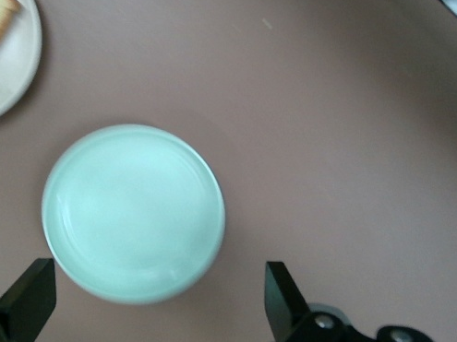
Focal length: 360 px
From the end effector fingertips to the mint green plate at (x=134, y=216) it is ten inches.
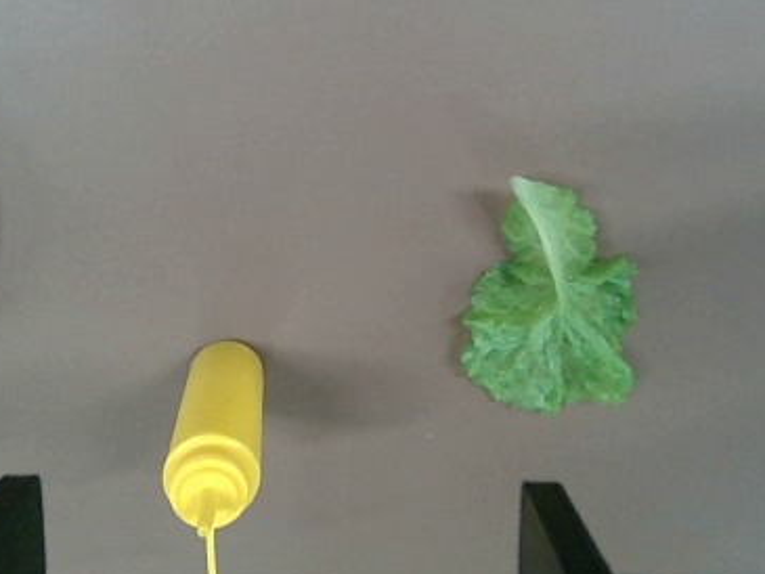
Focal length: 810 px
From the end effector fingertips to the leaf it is fourteen inches.
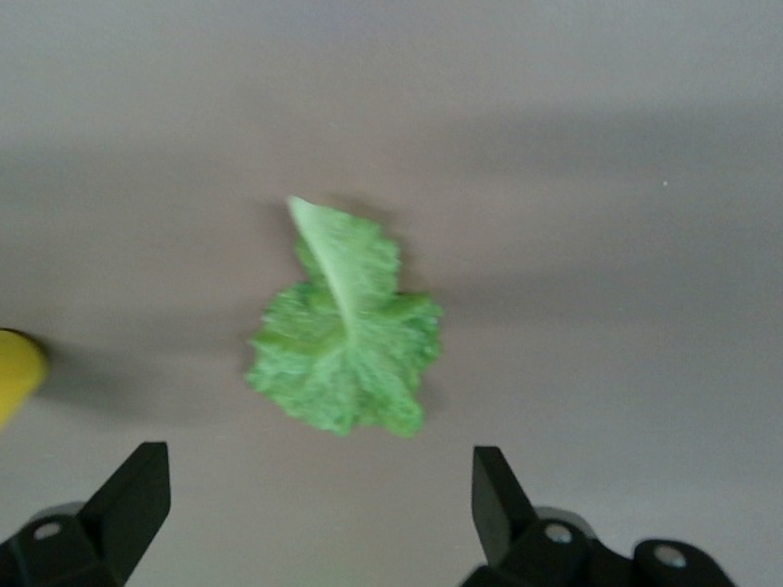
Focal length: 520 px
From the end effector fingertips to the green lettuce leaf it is five inches.
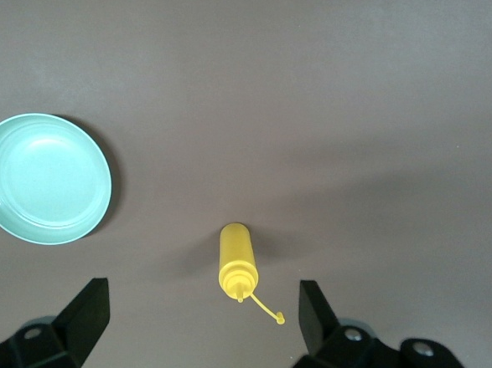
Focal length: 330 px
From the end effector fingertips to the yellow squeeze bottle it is nine inches.
